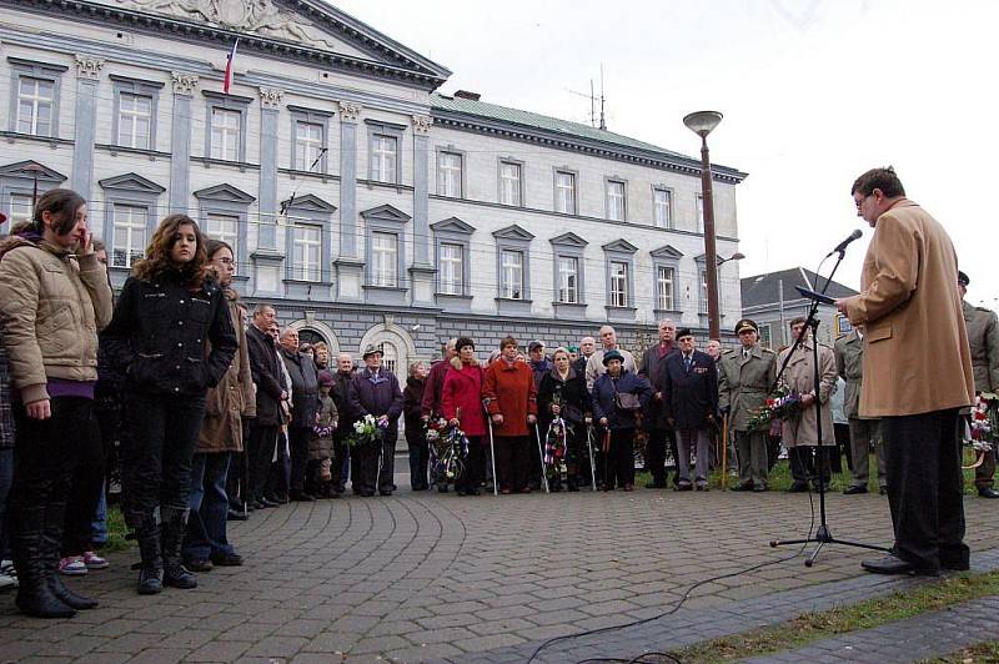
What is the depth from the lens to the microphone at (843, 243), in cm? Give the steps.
Opposite edges: (829, 257), (859, 229)
Physical size across the line of sight ≈ 27.0 cm
Apparent size = √((859 - 829)² + (257 - 229)²) = 41 px
Focal length ≈ 830 px
Distance from the camera = focal length · physical size / apparent size = 830 · 27.0 / 41 = 546.6 cm
